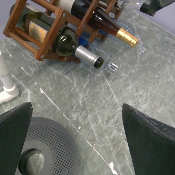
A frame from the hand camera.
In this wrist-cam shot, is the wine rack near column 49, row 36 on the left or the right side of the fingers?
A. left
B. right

A

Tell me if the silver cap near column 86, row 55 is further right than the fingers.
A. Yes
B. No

A

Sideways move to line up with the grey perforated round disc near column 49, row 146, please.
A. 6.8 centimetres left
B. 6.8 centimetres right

A

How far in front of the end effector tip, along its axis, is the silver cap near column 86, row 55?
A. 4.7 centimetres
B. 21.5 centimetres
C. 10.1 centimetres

B

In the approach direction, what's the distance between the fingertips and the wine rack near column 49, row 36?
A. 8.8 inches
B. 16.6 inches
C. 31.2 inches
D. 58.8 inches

A

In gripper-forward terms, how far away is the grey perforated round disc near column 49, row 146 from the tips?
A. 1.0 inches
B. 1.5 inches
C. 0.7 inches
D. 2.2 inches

B

